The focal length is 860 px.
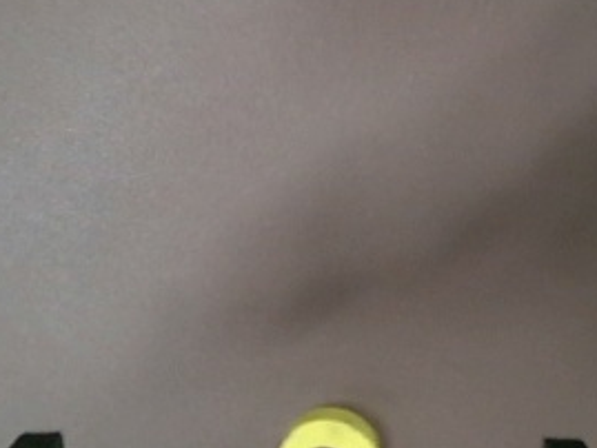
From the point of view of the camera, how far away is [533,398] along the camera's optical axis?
216 millimetres

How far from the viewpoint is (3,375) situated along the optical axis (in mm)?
230

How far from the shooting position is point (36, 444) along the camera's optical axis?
150 mm

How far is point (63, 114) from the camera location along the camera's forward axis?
0.698 feet

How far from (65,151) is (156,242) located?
0.103 ft

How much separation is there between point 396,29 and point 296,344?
82 millimetres

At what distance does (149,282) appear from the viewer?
0.220m

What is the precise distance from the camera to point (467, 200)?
20.7cm

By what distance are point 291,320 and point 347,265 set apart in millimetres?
20

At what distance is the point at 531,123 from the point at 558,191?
0.018 m

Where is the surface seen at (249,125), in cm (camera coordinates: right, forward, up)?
(-1.2, 20.8, 2.4)

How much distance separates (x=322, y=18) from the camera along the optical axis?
201 mm

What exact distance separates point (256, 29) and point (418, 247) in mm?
66

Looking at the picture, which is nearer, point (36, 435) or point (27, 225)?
point (36, 435)

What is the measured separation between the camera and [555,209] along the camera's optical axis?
205 mm

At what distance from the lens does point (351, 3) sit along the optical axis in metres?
0.199

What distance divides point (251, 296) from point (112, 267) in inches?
1.40

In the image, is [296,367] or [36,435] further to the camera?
[296,367]

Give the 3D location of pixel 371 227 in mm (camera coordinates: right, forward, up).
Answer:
(18, 211, -1)

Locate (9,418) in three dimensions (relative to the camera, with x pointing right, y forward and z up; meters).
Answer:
(-0.074, 0.233, -0.050)
